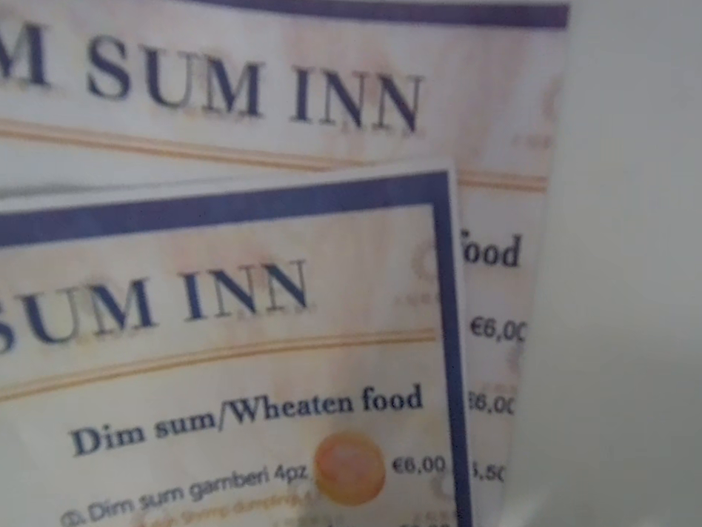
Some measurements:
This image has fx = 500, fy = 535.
How much distance separates the camera from the spot at pixel (109, 502)? Give it in centimetres. Leave out the unit.
7.6
What is the depth value of the spot at pixel (352, 152)? Give it in centimetres. Leave out the unit.
7.1
What depth would a depth sensor at the camera report for the spot at pixel (353, 321)? Give it in centimetres. Leave out the unit.
7.4
What's the depth of the spot at pixel (195, 413) in this frame? Give it in centimetres. Leave out the unit.
7.5
I'd like the distance from the camera to the spot at pixel (545, 221). Give it in centimetres. Leave out the unit.
6.9
Say the depth of the spot at pixel (110, 464). Give it in centimetres. Leave out the unit.
7.5
